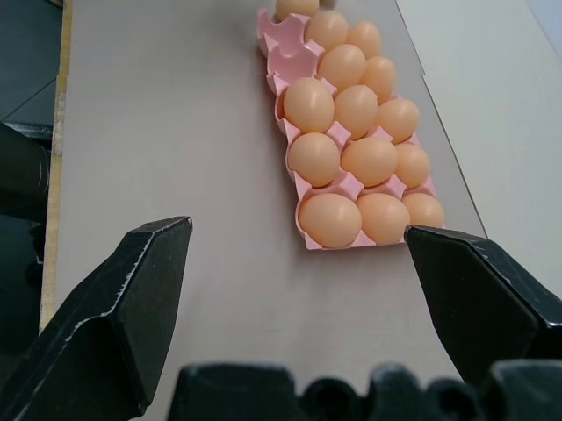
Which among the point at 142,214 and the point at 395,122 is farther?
the point at 395,122

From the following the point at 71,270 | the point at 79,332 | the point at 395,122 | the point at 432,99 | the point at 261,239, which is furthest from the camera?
the point at 432,99

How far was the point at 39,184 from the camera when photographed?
458mm

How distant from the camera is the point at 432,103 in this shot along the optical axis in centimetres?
39.2

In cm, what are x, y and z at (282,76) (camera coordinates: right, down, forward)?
(0.5, -11.7, 30.6)

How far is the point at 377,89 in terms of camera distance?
0.314 metres

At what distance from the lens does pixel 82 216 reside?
8.38 inches

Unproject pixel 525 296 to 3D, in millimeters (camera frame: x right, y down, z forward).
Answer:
(44, 16, 61)

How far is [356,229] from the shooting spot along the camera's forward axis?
235 mm

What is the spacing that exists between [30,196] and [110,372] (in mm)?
491

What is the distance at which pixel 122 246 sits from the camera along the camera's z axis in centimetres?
7.1

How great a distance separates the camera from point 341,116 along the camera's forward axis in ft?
0.929

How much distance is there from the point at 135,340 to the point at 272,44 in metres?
0.287

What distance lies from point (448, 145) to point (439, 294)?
330 mm

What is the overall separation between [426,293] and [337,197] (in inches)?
6.03

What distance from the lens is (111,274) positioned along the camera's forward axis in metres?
0.063

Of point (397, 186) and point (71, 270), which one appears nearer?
point (71, 270)

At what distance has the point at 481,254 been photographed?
70mm

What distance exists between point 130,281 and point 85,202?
0.183 metres

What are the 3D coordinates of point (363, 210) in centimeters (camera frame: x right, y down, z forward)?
(6.2, 0.0, 25.3)

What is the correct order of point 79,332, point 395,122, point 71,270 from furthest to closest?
1. point 395,122
2. point 71,270
3. point 79,332

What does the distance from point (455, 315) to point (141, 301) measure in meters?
0.068

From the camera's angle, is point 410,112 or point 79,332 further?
point 410,112
